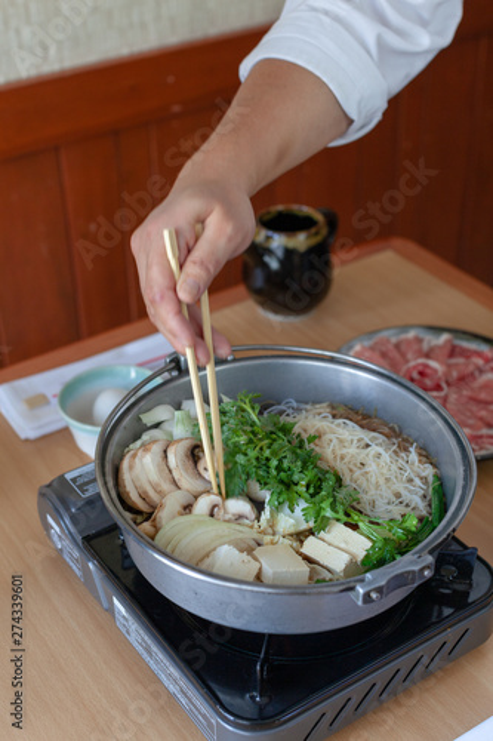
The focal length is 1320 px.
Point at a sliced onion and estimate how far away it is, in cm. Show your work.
Location: (202, 537)
Opposite edges: (154, 540), (261, 535)
Span in pixels = sqrt((261 - 154)^2 + (540 - 535)^2) = 107 px
Actual span: about 7.6 cm
Distance from the camera = focal length * actual span / span in pixels = 1320 * 7.6 / 107 = 93.8 cm
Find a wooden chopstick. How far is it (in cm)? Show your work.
Location: (196, 378)
Opposite edges: (172, 230), (222, 497)
Span in pixels = sqrt((222 - 172)^2 + (497 - 230)^2) = 272 px
Actual span: about 19.2 cm
Distance from the camera = focal length * actual span / span in pixels = 1320 * 19.2 / 272 = 93.2 cm
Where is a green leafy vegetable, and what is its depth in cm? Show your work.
Location: (310, 480)
Opposite edges: (209, 421), (413, 546)
Span in pixels = sqrt((413 - 209)^2 + (546 - 421)^2) = 239 px
Actual span: about 17.9 cm
Distance from the camera = focal length * actual span / span in pixels = 1320 * 17.9 / 239 = 98.9 cm
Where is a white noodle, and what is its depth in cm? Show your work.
Location: (372, 466)
Opposite edges: (286, 411), (430, 506)
Span in pixels = sqrt((430 - 286)^2 + (506 - 411)^2) = 173 px
Actual span: about 13.5 cm
Distance from the camera = focal length * actual span / span in pixels = 1320 * 13.5 / 173 = 103.0 cm
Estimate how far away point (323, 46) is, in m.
1.124
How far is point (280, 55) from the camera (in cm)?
112.8
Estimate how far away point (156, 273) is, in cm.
97.4
